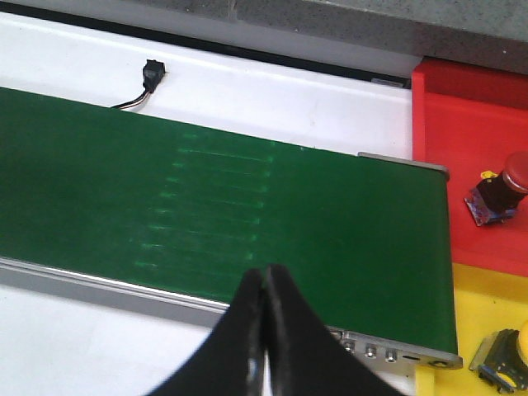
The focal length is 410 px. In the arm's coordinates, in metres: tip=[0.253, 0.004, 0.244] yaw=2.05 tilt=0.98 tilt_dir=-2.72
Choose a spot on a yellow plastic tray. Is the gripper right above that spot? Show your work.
Yellow plastic tray: pixel (487, 298)
Spot straight below the gripper: (252, 395)
Error right in the image ≈ 0.207 m
Error up in the image ≈ 0.086 m
Image right, in the arm's axes = (cos(yaw), sin(yaw)) = (cos(2.05), sin(2.05)) = (-0.461, 0.887)
Image up, in the arm's axes = (-sin(yaw), cos(yaw)) = (-0.887, -0.461)
Move = error right × image right + error up × image up = 0.207 × (-0.461, 0.887) + 0.086 × (-0.887, -0.461) = (-0.172, 0.144) m
New position = tip + move = (0.253, 0.004) + (-0.172, 0.144) = (0.081, 0.148) m
Distance to move = √((-0.172)² + 0.144²) = 0.224 m
Lined up (within 0.02 m)? 0.224 ≥ 0.02, so no
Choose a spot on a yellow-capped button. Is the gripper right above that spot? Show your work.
Yellow-capped button: pixel (507, 359)
Spot straight below the gripper: (252, 395)
Error right in the image ≈ 0.186 m
Error up in the image ≈ 0.028 m
Image right, in the arm's axes = (cos(yaw), sin(yaw)) = (cos(2.05), sin(2.05)) = (-0.461, 0.887)
Image up, in the arm's axes = (-sin(yaw), cos(yaw)) = (-0.887, -0.461)
Move = error right × image right + error up × image up = 0.186 × (-0.461, 0.887) + 0.028 × (-0.887, -0.461) = (-0.111, 0.152) m
New position = tip + move = (0.253, 0.004) + (-0.111, 0.152) = (0.142, 0.156) m
Distance to move = √((-0.111)² + 0.152²) = 0.188 m
Lined up (within 0.02 m)? 0.188 ≥ 0.02, so no
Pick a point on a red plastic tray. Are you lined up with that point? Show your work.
Red plastic tray: pixel (462, 140)
Spot straight below the gripper: (252, 395)
Error right in the image ≈ 0.235 m
Error up in the image ≈ 0.264 m
Image right, in the arm's axes = (cos(yaw), sin(yaw)) = (cos(2.05), sin(2.05)) = (-0.461, 0.887)
Image up, in the arm's axes = (-sin(yaw), cos(yaw)) = (-0.887, -0.461)
Move = error right × image right + error up × image up = 0.235 × (-0.461, 0.887) + 0.264 × (-0.887, -0.461) = (-0.343, 0.087) m
New position = tip + move = (0.253, 0.004) + (-0.343, 0.087) = (-0.090, 0.091) m
Distance to move = √((-0.343)² + 0.087²) = 0.354 m
Lined up (within 0.02 m)? 0.354 ≥ 0.02, so no
